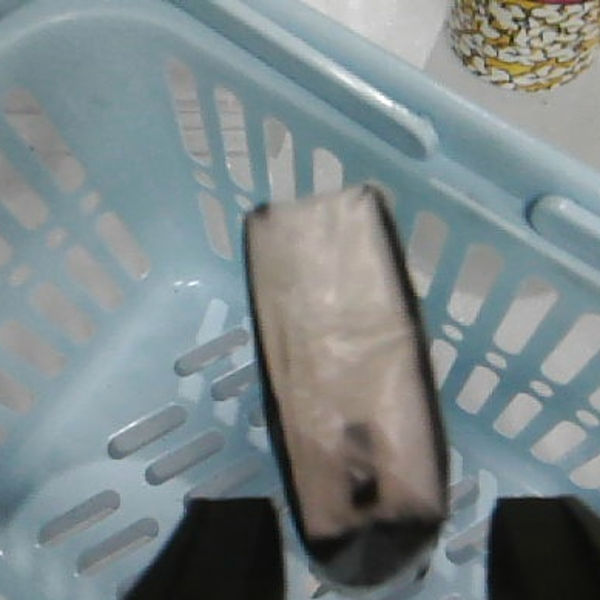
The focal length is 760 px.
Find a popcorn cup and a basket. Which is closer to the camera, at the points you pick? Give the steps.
Popcorn cup: at (523, 45), depth ≈ 38.0 cm
Basket: at (79, 150), depth ≈ 26.6 cm
Comparison: 26.6 < 38.0
Closer: basket
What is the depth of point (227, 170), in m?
0.277
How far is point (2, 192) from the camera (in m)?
0.250
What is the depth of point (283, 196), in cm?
26.7
